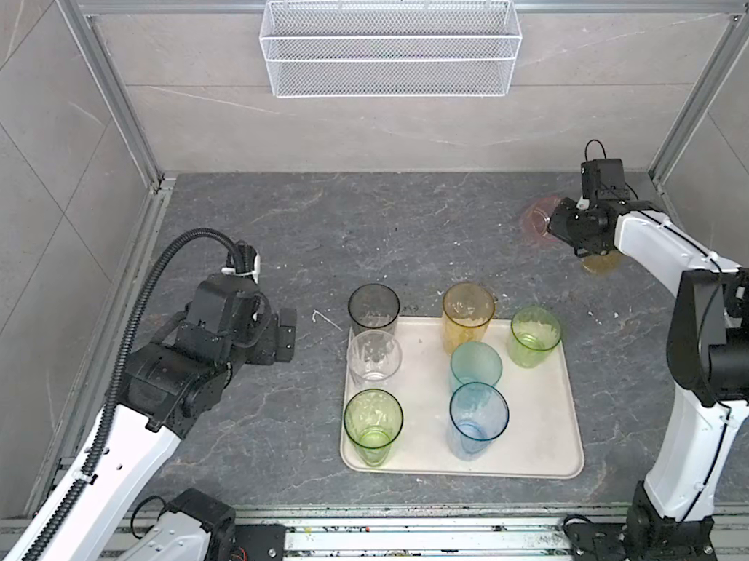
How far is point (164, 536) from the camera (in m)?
0.599
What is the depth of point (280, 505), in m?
0.800
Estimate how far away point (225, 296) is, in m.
0.527
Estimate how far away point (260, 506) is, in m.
0.799
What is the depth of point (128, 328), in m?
0.483
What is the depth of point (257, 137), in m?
1.199
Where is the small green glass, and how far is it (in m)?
(535, 330), 0.960 m
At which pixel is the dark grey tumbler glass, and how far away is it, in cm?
(367, 302), 85.9 cm
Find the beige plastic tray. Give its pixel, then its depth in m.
(462, 412), 0.740 m
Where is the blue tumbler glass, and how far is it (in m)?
(475, 419), 0.857 m
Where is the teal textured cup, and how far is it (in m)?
(472, 361), 0.892 m
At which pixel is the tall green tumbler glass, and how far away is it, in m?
(373, 426), 0.847 m
